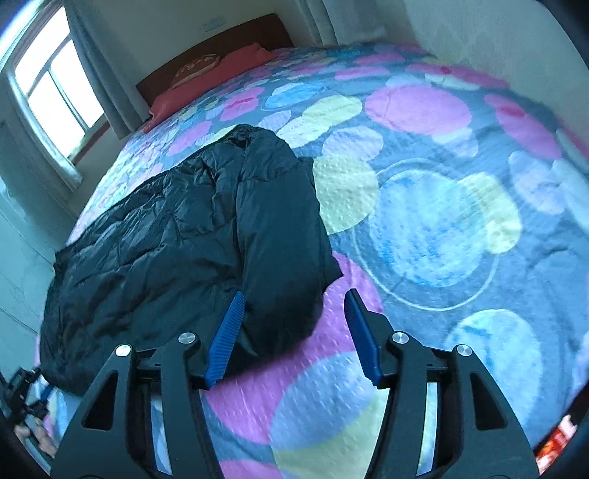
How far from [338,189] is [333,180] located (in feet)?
0.050

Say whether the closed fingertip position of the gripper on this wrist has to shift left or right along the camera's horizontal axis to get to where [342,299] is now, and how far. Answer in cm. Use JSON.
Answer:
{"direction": "right", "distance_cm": 3.2}

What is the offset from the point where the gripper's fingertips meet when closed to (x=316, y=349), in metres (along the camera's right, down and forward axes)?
(0.013, 0.038, 0.009)

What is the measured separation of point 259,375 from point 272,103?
1.622 ft

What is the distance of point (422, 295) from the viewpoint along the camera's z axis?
0.452 ft

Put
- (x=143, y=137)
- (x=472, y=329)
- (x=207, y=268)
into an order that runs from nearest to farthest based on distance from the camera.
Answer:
(x=472, y=329), (x=207, y=268), (x=143, y=137)

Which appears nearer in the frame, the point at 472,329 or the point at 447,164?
the point at 472,329

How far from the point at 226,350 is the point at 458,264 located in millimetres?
162

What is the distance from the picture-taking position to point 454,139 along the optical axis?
0.197 m

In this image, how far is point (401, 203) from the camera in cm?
18.3

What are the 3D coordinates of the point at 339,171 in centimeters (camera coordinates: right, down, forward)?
(4.6, -7.0, 23.0)

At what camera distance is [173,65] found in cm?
115.3

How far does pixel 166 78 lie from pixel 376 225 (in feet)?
6.273

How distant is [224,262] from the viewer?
0.172m

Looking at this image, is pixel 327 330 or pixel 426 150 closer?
pixel 327 330

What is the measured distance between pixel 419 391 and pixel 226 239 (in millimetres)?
171

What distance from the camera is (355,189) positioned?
0.688 feet

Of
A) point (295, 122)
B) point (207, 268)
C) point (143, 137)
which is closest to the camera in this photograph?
point (207, 268)

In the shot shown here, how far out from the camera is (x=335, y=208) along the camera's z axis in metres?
0.206

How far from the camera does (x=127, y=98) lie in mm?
1127

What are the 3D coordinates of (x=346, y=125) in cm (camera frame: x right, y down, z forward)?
(6.9, -15.4, 27.7)

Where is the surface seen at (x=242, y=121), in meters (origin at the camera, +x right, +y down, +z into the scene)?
(-0.116, -0.253, 0.433)

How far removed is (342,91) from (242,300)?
0.406 m

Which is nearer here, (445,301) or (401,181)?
(445,301)

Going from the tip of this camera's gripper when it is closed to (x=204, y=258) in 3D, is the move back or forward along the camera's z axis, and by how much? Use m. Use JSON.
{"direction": "forward", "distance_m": 0.043}

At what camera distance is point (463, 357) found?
0.183 ft

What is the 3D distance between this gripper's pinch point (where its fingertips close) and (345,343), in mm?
46
